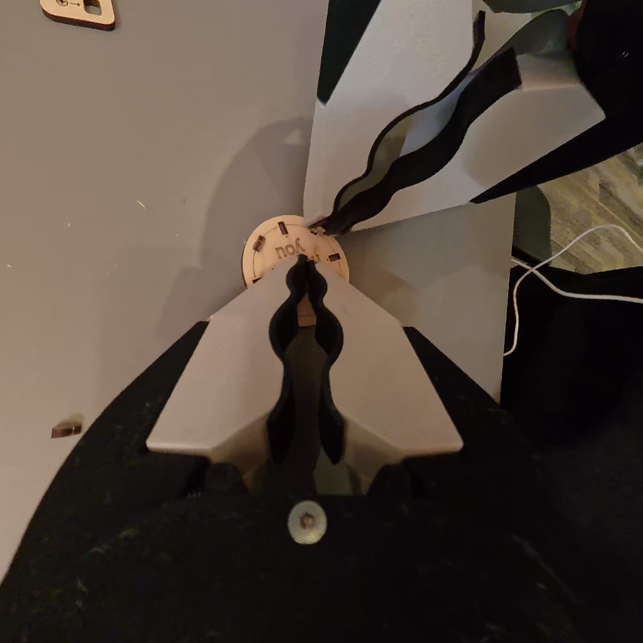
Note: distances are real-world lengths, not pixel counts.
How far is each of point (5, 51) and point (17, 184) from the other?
0.052m

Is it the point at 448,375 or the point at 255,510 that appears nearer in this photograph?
the point at 255,510

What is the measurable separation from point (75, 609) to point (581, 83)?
136 millimetres

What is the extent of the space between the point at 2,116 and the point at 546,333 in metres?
0.285

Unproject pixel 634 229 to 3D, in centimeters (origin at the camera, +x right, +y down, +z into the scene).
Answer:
(203.0, -61.5, 215.5)

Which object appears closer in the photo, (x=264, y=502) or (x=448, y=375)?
(x=264, y=502)

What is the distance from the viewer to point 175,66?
140 millimetres

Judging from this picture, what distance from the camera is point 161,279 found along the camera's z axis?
126 millimetres

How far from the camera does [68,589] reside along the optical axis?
0.150 ft

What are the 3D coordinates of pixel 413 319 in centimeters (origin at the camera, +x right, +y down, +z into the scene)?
(5.0, -0.3, 18.2)

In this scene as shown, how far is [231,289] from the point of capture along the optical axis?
5.43 inches

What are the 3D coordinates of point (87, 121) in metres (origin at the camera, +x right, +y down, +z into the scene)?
(-0.091, -0.078, 0.120)

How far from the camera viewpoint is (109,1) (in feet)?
0.415

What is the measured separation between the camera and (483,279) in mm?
214

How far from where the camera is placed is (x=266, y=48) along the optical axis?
16.4cm

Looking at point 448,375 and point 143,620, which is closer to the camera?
point 143,620

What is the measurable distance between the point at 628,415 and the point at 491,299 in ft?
0.280

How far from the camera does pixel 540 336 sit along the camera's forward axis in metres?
0.214

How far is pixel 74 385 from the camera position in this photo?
0.109m

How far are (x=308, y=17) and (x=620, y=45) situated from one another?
180 millimetres

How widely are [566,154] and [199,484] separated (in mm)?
123
